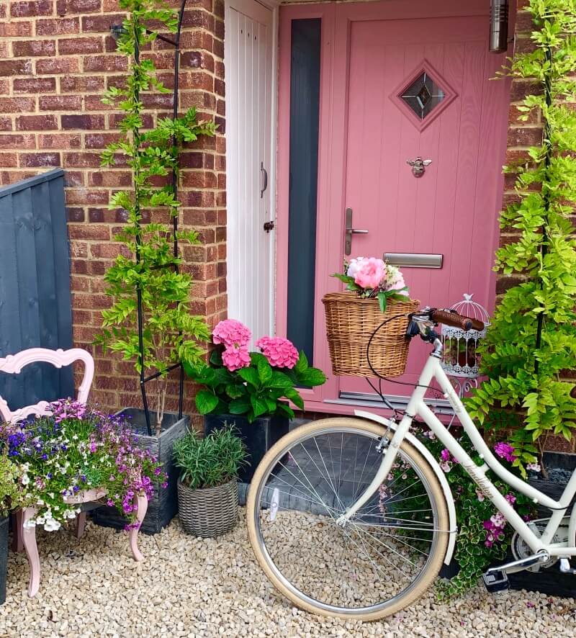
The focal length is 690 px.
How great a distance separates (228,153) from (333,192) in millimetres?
766

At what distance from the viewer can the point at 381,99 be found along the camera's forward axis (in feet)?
12.4

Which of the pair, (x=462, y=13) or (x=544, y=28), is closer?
(x=544, y=28)

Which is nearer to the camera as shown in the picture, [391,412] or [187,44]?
[187,44]

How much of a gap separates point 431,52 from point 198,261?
5.53 ft

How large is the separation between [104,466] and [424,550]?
4.47 feet

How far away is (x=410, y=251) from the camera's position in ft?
12.7

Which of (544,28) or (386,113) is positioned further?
(386,113)

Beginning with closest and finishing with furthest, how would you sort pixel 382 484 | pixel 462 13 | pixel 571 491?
pixel 571 491 < pixel 382 484 < pixel 462 13

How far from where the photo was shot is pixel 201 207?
3.24m

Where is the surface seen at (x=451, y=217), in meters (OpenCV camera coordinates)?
(0.90, -0.56, 3.77)

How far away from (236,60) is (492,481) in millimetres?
2320

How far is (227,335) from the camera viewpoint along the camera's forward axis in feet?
10.8

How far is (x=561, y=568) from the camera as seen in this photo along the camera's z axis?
2477 mm

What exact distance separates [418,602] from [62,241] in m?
2.33

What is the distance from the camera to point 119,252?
341 centimetres

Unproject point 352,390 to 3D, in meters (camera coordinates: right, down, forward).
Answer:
(0.39, 0.43, 4.12)

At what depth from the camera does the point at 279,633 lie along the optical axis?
250cm

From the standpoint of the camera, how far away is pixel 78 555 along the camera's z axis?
2.98 metres

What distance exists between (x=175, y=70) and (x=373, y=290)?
1.45 m

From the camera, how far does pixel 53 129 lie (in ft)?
11.2

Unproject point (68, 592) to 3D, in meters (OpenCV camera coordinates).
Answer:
(-0.87, 1.08, 2.72)

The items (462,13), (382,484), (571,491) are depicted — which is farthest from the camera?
(462,13)
